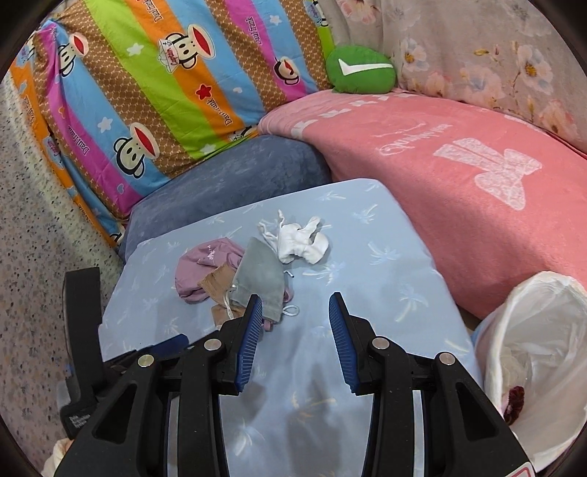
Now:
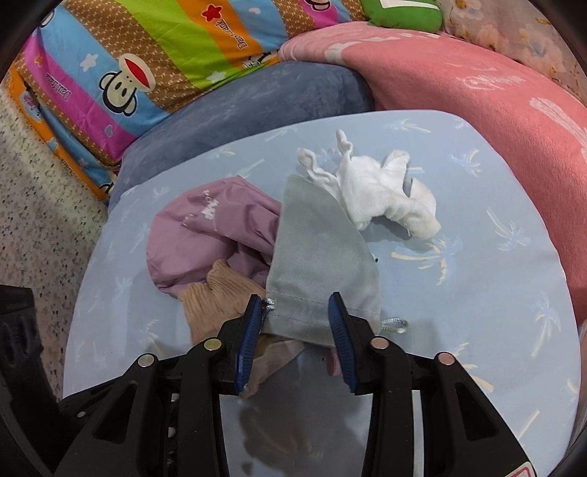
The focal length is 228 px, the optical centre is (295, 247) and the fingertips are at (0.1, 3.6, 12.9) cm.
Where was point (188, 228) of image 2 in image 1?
[200, 264]
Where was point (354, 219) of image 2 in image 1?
[279, 257]
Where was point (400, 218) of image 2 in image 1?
[300, 254]
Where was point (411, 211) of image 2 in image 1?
[303, 250]
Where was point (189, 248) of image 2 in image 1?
[201, 274]
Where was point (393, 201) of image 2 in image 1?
[294, 246]
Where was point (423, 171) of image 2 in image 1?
[331, 226]
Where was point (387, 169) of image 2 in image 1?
[304, 229]
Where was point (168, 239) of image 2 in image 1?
[189, 270]
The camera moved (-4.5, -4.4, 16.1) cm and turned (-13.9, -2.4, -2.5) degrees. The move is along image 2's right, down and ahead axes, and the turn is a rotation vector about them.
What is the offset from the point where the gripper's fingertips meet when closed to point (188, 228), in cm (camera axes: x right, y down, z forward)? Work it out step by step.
Same point in image 1: (200, 264)
Lens distortion: too large to triangulate
Estimated depth ≈ 16.7 cm
Right of the camera ≈ -8.5 cm
Down from the camera ≈ -1.5 cm
From the fingertips = (right, down, depth) - fingertips = (-8.5, -1.5, 16.7) - (0.1, 3.6, 12.9) = (-8.6, -5.1, 3.8) cm
Between the fingers? no
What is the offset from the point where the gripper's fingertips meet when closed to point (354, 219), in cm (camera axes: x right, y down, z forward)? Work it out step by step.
Same point in image 1: (279, 257)
Lens distortion: small
Corrected for the turn = (279, 257) rotated by (13.9, 2.4, 2.5) degrees = (289, 201)
Parallax in x = 289 - 354 = -65 px
Pixels from centre = 289 - 295 = -6 px
Depth = (focal length · move right - pixels from centre · move ahead) / parallax = (228 · (-4.5) - (-6) · 16.1) / (-65) = (-1026 - (-96.6)) / (-65) = -929.4 / (-65) = 14.3 cm
Right of the camera ≈ 3.9 cm
Down from the camera ≈ -1.8 cm
From the fingertips = (right, down, depth) - fingertips = (3.9, -1.8, 14.3) - (0.1, 3.6, 12.9) = (3.8, -5.4, 1.4) cm
Between the fingers? no
